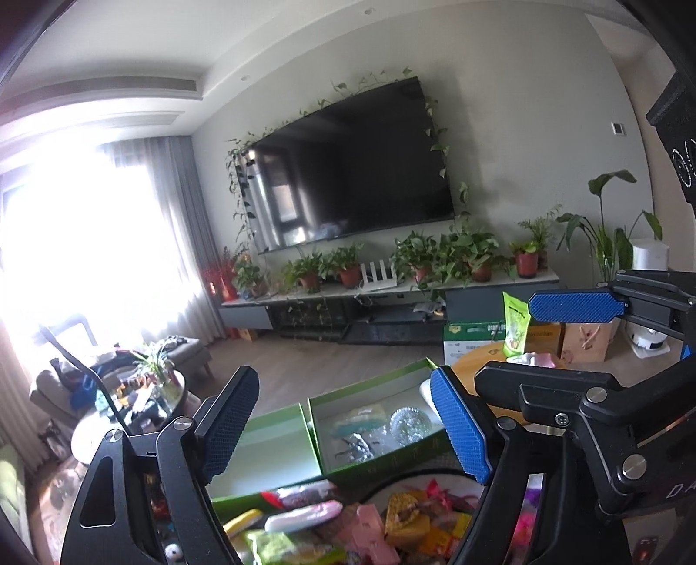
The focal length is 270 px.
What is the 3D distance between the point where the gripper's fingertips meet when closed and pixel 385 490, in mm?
347

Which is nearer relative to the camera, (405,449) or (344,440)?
(405,449)

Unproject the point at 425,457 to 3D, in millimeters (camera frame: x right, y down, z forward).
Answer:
(130, 264, 368)

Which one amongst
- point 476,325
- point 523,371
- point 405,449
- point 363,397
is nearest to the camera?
point 523,371

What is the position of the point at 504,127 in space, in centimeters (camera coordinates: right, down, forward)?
(91.6, -97.3, 111.5)

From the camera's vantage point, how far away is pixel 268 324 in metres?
2.172

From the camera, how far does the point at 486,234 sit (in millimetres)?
1255

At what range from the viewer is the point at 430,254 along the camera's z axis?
4.766 feet

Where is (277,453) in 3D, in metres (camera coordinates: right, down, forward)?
(-0.137, 0.315, 0.459)

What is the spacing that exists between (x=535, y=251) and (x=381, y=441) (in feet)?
4.084

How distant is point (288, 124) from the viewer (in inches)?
64.51

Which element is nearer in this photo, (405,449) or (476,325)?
(405,449)

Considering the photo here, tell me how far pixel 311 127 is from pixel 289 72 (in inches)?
23.67

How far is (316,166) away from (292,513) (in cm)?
186.2

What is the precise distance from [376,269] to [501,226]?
0.858 meters

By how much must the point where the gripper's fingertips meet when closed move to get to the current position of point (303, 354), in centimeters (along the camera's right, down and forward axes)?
(-31.3, 39.9, 181.7)

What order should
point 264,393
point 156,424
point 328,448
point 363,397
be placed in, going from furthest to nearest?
1. point 264,393
2. point 156,424
3. point 363,397
4. point 328,448

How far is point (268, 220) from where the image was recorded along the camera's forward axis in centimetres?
209.2

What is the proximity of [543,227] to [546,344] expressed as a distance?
2.140ft

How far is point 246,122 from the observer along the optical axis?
1.837 metres

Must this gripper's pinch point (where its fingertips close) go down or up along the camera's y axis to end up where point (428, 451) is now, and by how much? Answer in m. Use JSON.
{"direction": "down", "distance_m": 0.215}

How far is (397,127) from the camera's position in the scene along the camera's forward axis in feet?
4.384

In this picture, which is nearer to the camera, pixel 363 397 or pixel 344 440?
pixel 344 440

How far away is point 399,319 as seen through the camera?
5.509 ft

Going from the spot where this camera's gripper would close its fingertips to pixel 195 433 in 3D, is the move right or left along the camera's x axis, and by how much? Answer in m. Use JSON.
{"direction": "left", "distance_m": 0.046}

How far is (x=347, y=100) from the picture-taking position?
4.538 feet

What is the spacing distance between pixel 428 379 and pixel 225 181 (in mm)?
2450
